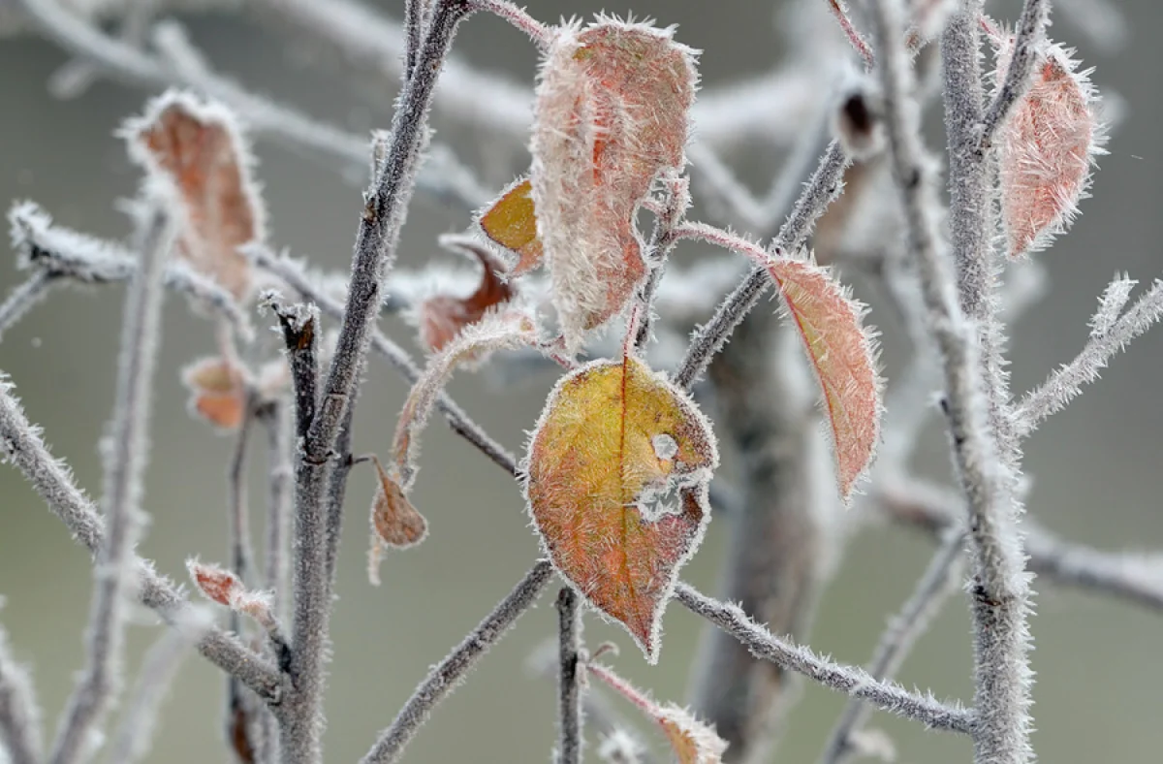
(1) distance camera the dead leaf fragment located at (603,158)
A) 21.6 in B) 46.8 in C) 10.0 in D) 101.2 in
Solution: C
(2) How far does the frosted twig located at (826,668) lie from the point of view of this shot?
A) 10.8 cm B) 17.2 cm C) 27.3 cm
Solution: C
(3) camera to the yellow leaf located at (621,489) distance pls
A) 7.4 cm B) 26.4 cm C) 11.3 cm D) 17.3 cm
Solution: B
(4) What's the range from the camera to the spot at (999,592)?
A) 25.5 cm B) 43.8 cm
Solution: A
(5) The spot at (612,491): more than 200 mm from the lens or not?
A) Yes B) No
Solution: A
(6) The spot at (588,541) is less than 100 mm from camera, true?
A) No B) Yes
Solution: A
